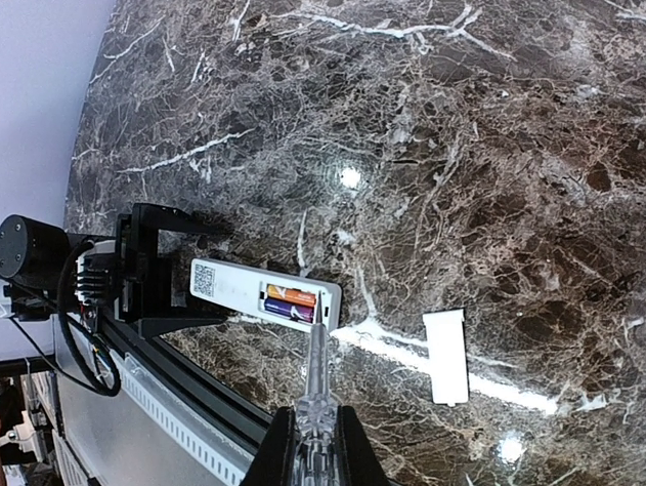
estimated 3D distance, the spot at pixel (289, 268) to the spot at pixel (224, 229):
3.2 inches.
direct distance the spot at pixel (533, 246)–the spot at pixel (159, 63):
18.9 inches.
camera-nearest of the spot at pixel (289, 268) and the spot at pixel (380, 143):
The spot at pixel (380, 143).
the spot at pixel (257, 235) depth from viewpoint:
11.6 inches.
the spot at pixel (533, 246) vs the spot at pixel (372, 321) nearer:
The spot at pixel (533, 246).
